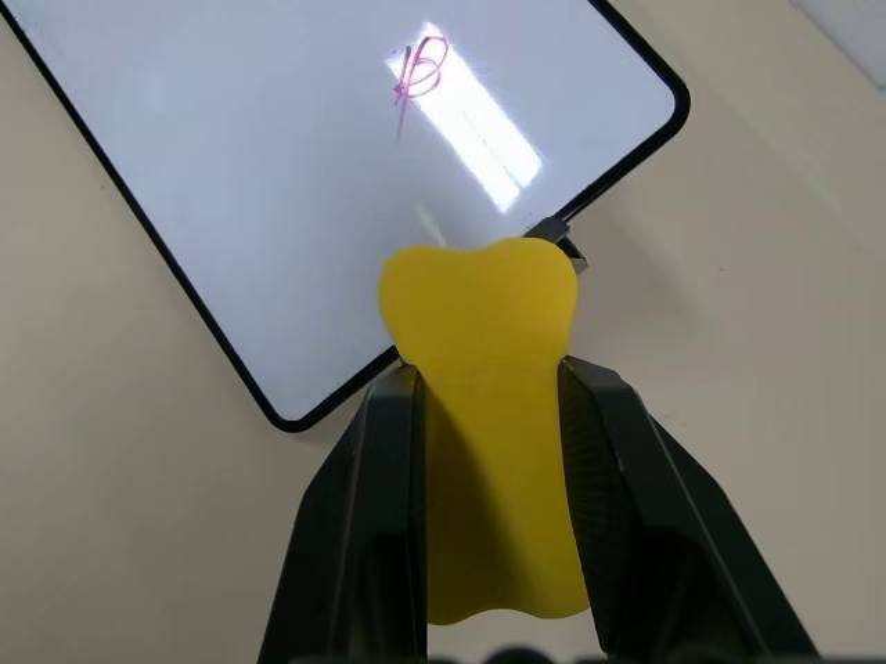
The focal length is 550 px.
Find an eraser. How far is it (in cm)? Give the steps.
Position in the image: (487, 428)
Opposite edges: (475, 250), (496, 609)
Apparent size = sqrt((496 - 475)**2 + (609 - 250)**2) = 360 px
Actual size ~ 6.2 cm
Distance = focal length * actual size / apparent size = 550 * 6.2 / 360 = 9.5 cm
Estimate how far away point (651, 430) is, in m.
0.070
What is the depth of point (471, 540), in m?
0.091
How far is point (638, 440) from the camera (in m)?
0.069
